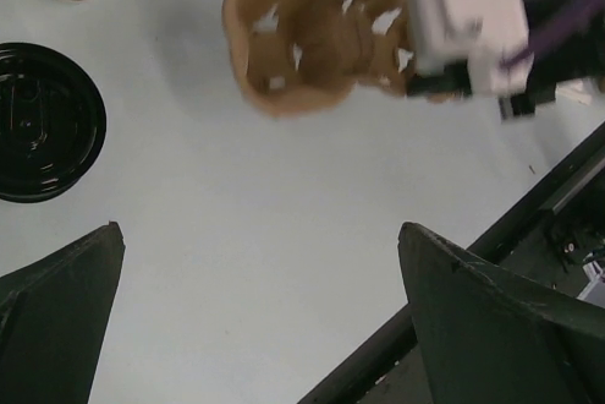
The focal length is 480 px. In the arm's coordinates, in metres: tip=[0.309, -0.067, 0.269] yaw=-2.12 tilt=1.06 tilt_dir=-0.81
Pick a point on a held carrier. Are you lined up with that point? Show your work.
Held carrier: pixel (296, 42)
Where the gripper would land if lowered vertically: (130, 239)
Gap right in the image ≈ 0.109 m
Gap up in the image ≈ 0.151 m
Image right, in the arm's axes = (cos(yaw), sin(yaw)) = (cos(-2.12), sin(-2.12)) = (-0.522, -0.853)
Image up, in the arm's axes = (-sin(yaw), cos(yaw)) = (0.853, -0.522)
Move = gap right × image right + gap up × image up = 0.109 × (-0.522, -0.853) + 0.151 × (0.853, -0.522) = (0.072, -0.172) m
New position = tip + move = (0.309, -0.067) + (0.072, -0.172) = (0.381, -0.239) m
Distance to move = √(0.072² + (-0.172)²) = 0.186 m
Lined up (within 0.02 m)? 0.186 ≥ 0.02, so no
